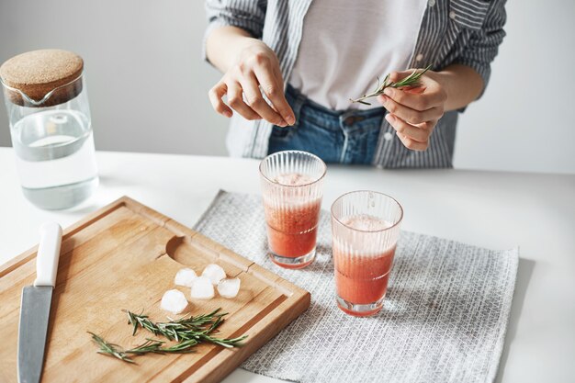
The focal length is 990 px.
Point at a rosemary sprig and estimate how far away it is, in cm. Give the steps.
Location: (173, 332)
Edge pixels: (97, 343), (246, 336)
Apparent span = √((246 - 97)² + (343 - 336)²) = 149 px
True span ≈ 15.8 cm
Distance = focal length · true span / apparent span = 990 · 15.8 / 149 = 105.0 cm
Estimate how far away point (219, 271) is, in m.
1.129
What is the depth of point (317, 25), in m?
1.302
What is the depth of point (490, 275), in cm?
116.2
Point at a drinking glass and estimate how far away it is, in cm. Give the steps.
Location: (364, 249)
Edge pixels: (358, 315), (368, 191)
Apparent span = √((368 - 358)² + (315 - 191)²) = 124 px
True span ≈ 13.6 cm
Distance = focal length · true span / apparent span = 990 · 13.6 / 124 = 108.6 cm
